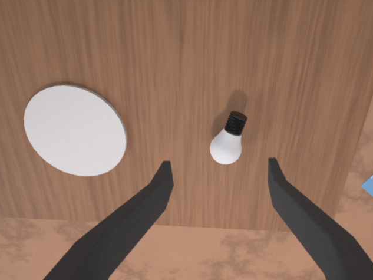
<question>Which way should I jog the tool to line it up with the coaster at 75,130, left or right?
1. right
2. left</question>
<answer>2</answer>
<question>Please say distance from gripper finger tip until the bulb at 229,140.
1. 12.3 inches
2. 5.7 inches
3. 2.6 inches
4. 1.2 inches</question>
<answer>3</answer>
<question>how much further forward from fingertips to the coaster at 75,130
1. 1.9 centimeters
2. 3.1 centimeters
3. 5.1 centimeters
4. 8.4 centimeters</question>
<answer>4</answer>
